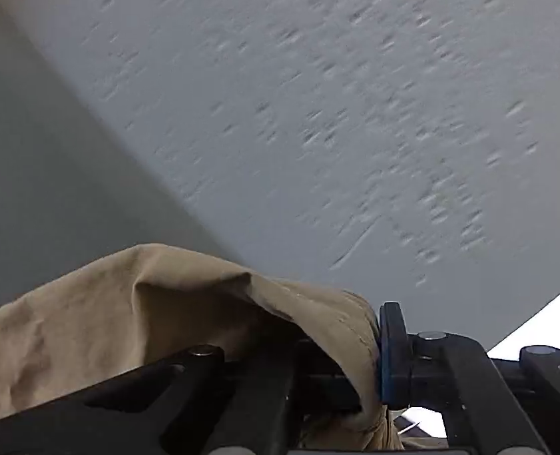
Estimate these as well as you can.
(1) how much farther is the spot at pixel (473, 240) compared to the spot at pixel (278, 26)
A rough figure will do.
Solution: 6 inches.
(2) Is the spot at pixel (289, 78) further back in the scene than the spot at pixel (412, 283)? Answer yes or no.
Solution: No.
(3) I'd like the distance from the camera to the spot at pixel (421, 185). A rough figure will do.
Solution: 31 inches.
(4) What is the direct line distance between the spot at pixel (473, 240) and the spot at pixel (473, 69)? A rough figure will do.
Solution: 12 inches.
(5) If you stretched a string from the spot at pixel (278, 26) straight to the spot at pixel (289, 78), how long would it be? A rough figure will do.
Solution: 3 inches.
